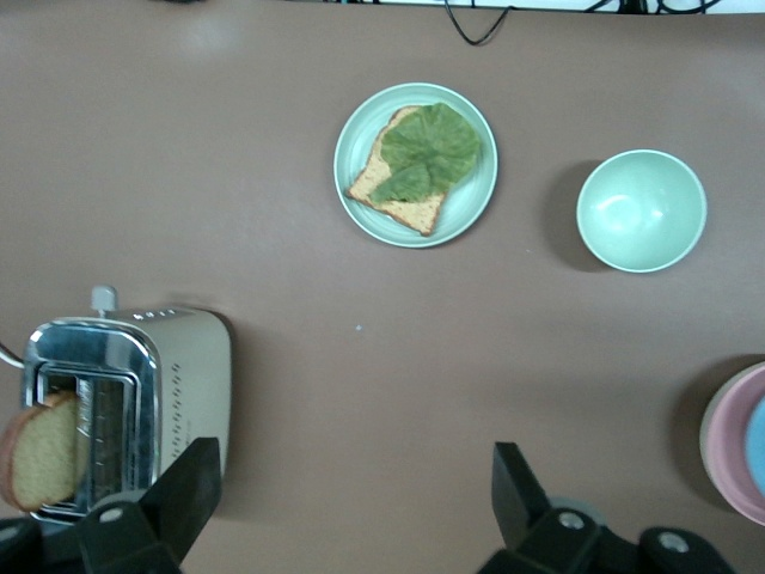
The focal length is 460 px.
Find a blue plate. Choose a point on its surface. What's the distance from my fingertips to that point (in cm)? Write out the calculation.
Where the fingertips would meet: at (357, 467), depth ≈ 16.4 cm
Blue plate: at (466, 202), depth ≈ 57.0 cm
Ahead = object depth - fingertip depth = 57.0 - 16.4 = 40.6 cm
Right of the fingertips ≈ 10.9 cm
Down from the fingertips ≈ -17.2 cm
Straight-line distance = √(ahead² + right² + down²) = √(40.6² + 10.9² + (-17.2)²) = 45.4 cm
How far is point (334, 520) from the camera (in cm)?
61.9
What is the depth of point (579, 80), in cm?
55.7
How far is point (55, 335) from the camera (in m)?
0.46
